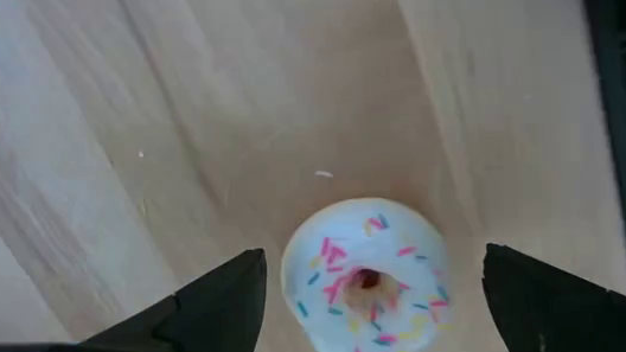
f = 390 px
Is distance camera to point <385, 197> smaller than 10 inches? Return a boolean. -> True
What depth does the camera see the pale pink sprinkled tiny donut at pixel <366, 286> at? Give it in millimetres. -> Approximately 102 millimetres
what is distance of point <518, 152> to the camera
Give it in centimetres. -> Approximately 12.0 centimetres
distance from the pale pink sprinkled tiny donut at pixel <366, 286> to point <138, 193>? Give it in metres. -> Approximately 0.074 metres
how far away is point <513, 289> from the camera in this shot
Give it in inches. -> Approximately 3.4 inches
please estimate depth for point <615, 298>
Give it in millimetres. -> Approximately 67 millimetres
